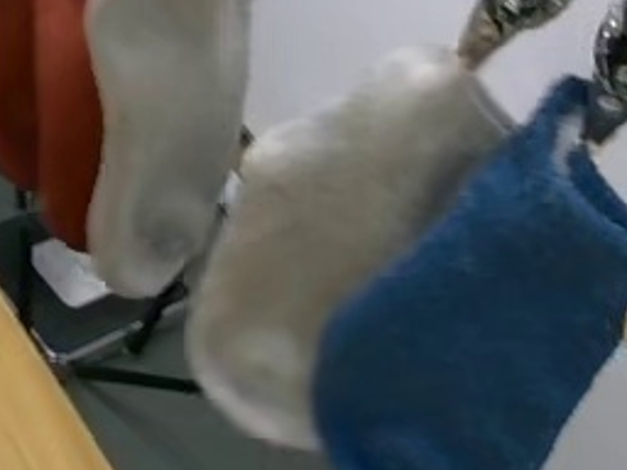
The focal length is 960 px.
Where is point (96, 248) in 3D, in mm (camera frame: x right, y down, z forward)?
(-94, 6, 408)

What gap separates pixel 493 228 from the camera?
12.73 inches

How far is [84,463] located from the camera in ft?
1.147

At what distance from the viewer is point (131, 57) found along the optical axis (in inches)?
13.32

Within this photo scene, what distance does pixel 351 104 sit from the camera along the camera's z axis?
0.344 m

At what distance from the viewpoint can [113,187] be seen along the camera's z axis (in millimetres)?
378

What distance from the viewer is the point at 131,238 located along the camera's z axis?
399 mm

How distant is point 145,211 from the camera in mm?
391

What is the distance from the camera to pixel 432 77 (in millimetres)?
329

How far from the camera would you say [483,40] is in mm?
307

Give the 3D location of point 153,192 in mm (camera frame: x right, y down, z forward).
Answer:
(-65, -17, 385)

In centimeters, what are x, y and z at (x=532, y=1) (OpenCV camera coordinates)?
(6.6, -7.1, 29.6)
